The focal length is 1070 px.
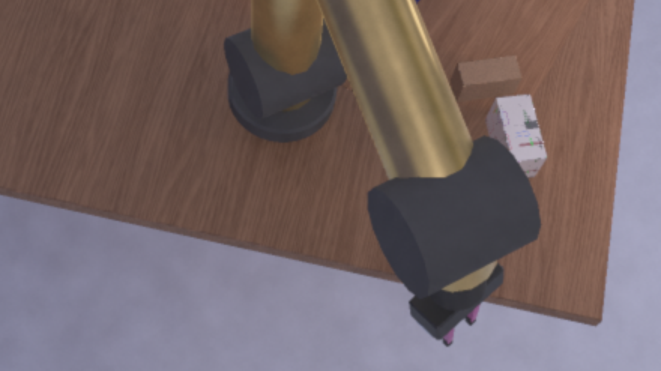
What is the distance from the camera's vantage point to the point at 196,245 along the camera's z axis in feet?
7.054

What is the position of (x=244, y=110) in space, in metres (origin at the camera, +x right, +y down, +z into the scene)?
(-0.111, -0.097, 1.394)

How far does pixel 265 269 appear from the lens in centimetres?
214.3

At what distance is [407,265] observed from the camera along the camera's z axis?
3.117 feet

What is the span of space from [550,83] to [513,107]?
0.128 metres

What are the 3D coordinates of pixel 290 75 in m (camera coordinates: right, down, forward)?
(-0.048, -0.134, 1.311)

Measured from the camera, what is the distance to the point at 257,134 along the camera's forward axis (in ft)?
4.622

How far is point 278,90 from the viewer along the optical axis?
1.313m

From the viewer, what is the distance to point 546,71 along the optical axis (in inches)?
59.04

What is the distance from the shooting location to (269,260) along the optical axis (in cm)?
215.1

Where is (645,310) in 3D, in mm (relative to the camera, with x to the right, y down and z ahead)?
(656, 261, 2182)

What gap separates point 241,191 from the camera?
1.387m

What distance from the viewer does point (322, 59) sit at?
1.320m

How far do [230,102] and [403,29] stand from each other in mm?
508
